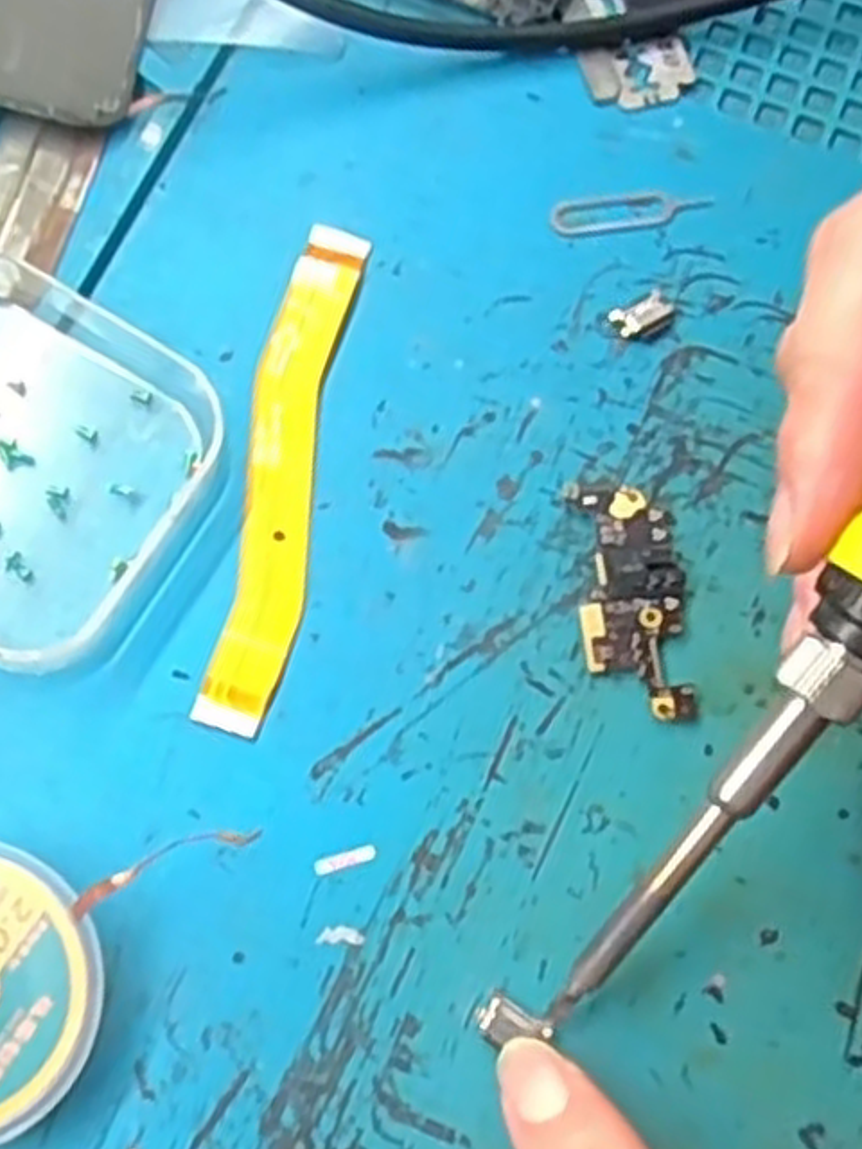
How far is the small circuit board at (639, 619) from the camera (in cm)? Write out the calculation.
Edge pixels: (630, 485), (654, 717)
True span ≈ 4.2 cm
Apparent span = √((654 − 630)² + (717 − 485)²) = 233 px
Focal length ≈ 1160 px
Depth = focal length × true span ÷ apparent span = 1160 × 4.2 ÷ 233 = 20.9 cm
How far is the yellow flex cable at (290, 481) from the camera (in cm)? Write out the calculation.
Edge pixels: (329, 228), (232, 734)
True span ≈ 9.5 cm
Apparent span = √((329 − 232)² + (734 − 228)²) = 515 px
Depth = focal length × true span ÷ apparent span = 1160 × 9.5 ÷ 515 = 21.4 cm
